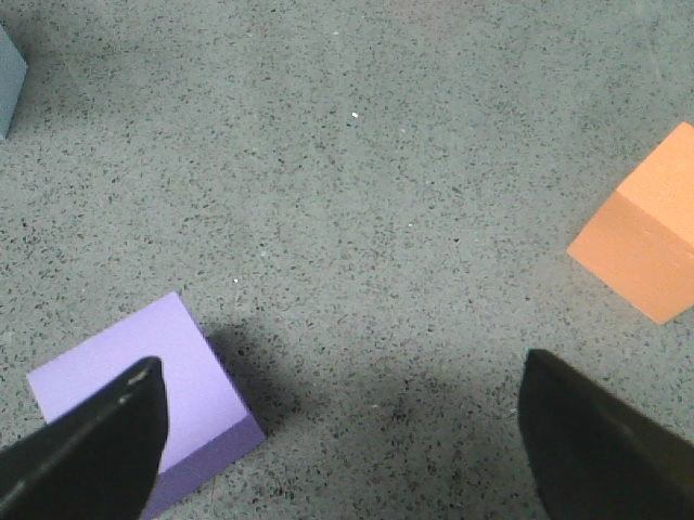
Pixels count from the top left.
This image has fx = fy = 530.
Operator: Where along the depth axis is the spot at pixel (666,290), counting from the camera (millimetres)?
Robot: 257 millimetres.
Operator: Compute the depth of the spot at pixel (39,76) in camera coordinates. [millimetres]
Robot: 345 millimetres.
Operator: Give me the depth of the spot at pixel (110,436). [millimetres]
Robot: 90 millimetres.
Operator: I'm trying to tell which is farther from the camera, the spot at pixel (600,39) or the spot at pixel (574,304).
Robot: The spot at pixel (600,39).
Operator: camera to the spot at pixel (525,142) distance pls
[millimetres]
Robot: 331 millimetres.
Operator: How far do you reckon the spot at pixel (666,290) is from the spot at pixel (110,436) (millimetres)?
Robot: 256 millimetres.
